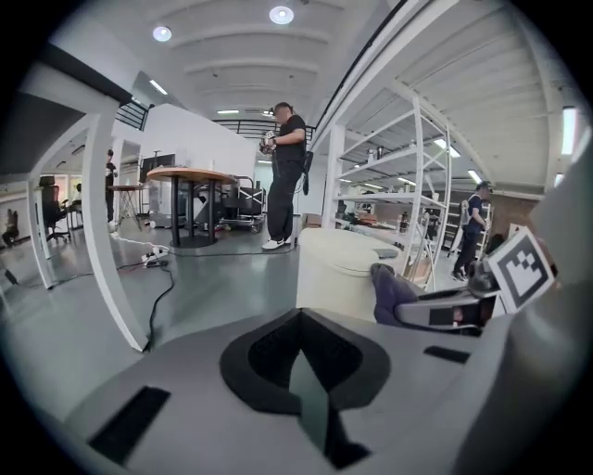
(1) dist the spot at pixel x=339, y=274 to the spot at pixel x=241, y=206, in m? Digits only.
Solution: 1.98
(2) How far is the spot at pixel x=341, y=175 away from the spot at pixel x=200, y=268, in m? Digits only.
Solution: 2.57
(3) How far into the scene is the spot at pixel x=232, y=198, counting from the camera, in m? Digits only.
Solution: 1.89
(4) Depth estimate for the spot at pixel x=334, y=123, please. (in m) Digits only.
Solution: 2.46
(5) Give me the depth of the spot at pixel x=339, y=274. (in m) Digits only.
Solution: 0.26
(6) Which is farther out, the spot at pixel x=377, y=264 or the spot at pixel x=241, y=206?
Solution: spot at pixel x=241, y=206
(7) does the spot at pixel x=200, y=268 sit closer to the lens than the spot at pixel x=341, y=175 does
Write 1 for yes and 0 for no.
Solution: 1
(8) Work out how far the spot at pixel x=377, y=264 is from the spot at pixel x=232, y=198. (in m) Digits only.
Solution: 2.10
